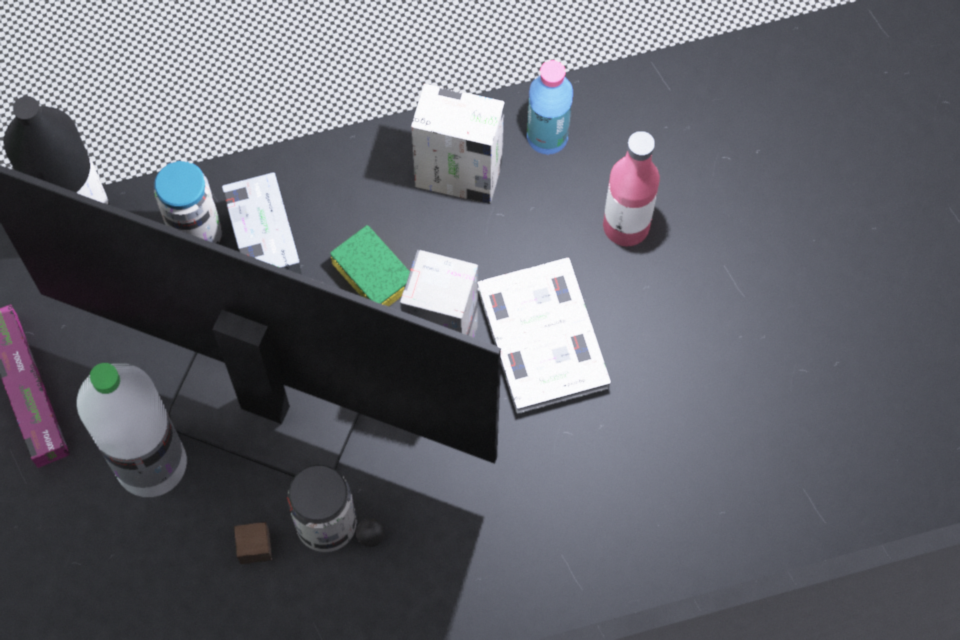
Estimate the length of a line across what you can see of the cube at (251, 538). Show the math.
Actual size ≈ 4.5 cm
Edge pixels: (250, 524), (255, 562)
Size in the image = sqrt((255 - 250)^2 + (562 - 524)^2) = 38 px
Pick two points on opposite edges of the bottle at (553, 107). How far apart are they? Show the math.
Actual size ≈ 5.2 cm
Edge pixels: (529, 105), (570, 109)
Size in the image = sqrt((570 - 529)^2 + (109 - 105)^2) = 41 px
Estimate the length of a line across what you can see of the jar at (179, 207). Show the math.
Actual size ≈ 6.3 cm
Edge pixels: (162, 213), (211, 197)
Size in the image = sqrt((211 - 162)^2 + (213 - 197)^2) = 52 px
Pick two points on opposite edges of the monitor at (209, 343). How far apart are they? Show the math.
Actual size ≈ 59.3 cm
Edge pixels: (33, 279), (497, 448)
Size in the image = sqrt((497 - 33)^2 + (448 - 279)^2) = 494 px
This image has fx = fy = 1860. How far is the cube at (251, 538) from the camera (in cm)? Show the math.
Depth = focal length * actual size / size in the image = 1860 * 4.5 / 38 = 220.3 cm
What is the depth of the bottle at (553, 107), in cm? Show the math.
Depth = focal length * actual size / size in the image = 1860 * 5.2 / 41 = 235.9 cm
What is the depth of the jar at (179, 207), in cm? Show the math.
Depth = focal length * actual size / size in the image = 1860 * 6.3 / 52 = 225.3 cm
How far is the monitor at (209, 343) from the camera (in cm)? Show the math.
Depth = focal length * actual size / size in the image = 1860 * 59.3 / 494 = 223.3 cm
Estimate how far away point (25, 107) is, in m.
2.105
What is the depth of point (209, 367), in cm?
231.1
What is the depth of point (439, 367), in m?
1.952
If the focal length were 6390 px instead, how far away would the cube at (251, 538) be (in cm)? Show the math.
Depth = focal length * actual size / size in the image = 6390 * 4.5 / 38 = 756.7 cm
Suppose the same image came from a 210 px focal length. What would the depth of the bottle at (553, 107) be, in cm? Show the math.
Depth = focal length * actual size / size in the image = 210 * 5.2 / 41 = 26.6 cm
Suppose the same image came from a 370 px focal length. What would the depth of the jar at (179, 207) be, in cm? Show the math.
Depth = focal length * actual size / size in the image = 370 * 6.3 / 52 = 44.8 cm
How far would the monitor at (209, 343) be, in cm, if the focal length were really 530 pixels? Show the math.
Depth = focal length * actual size / size in the image = 530 * 59.3 / 494 = 63.6 cm
